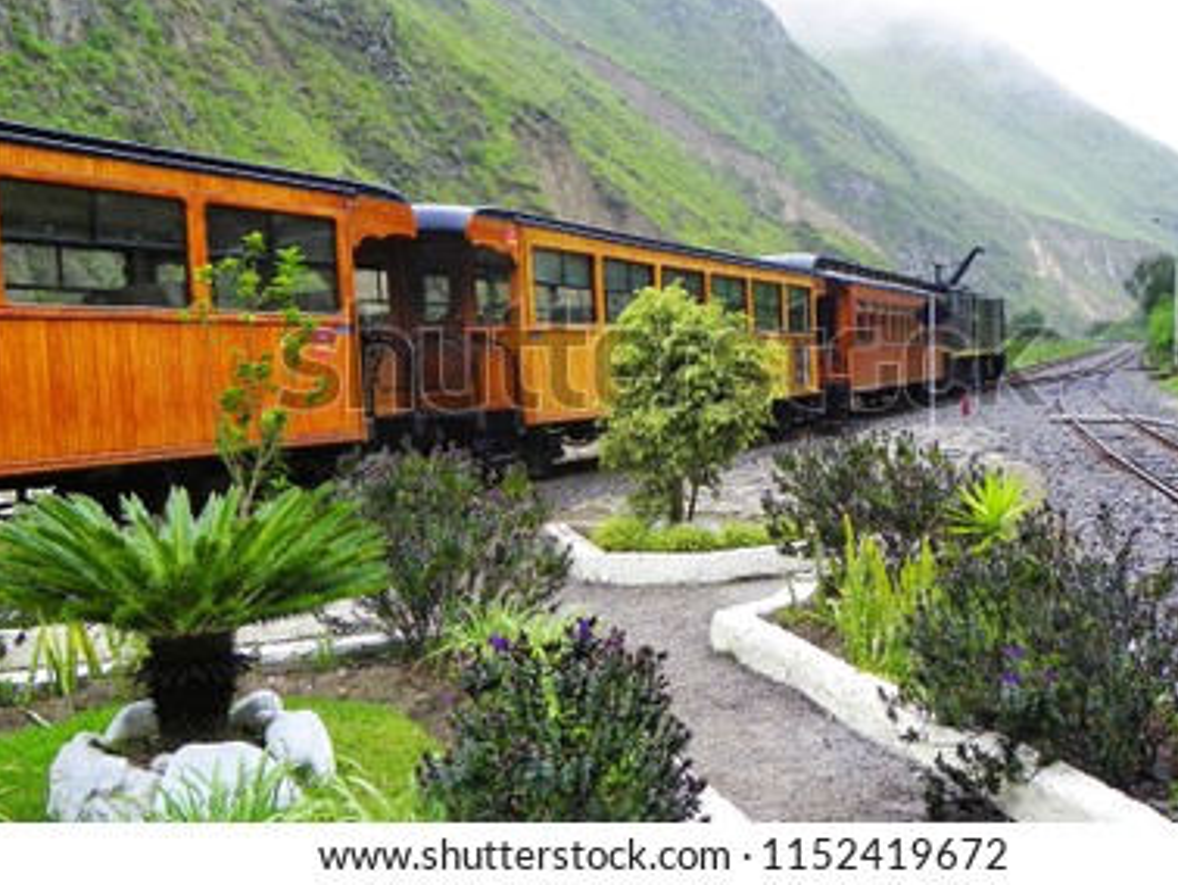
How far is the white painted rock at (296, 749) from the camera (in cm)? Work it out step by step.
Edges: (264, 743), (333, 744)
True size ≈ 24.6 cm
Size in the image = √((333 − 264)² + (744 − 743)²) = 69 px
Focal length ≈ 1190 px
Depth = focal length × true size / size in the image = 1190 × 24.6 / 69 = 424.3 cm
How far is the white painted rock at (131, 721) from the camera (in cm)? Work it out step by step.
Edges: (97, 739), (158, 721)
True size ≈ 23.3 cm
Size in the image = √((158 − 97)² + (739 − 721)²) = 64 px
Depth = focal length × true size / size in the image = 1190 × 23.3 / 64 = 433.2 cm
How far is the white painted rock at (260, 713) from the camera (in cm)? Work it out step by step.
Edges: (230, 710), (283, 710)
True size ≈ 20.4 cm
Size in the image = 283 − 230 = 53 px
Depth = focal length × true size / size in the image = 1190 × 20.4 / 53 = 458.0 cm
